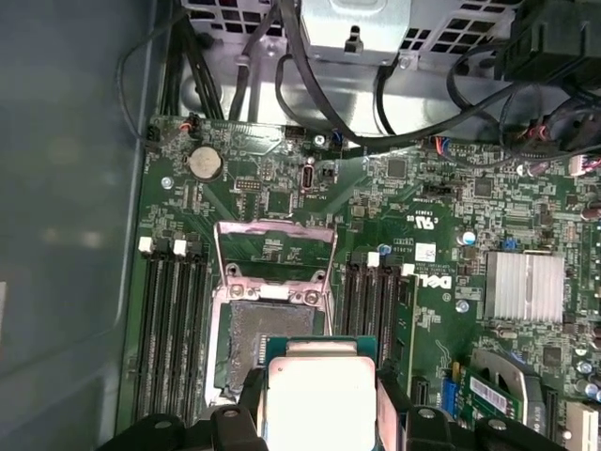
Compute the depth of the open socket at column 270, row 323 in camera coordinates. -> Close to 0.232 meters.
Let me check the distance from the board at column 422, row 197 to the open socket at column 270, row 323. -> My estimate is 0.126 meters.
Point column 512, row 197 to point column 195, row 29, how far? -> That's roughly 0.239 meters.
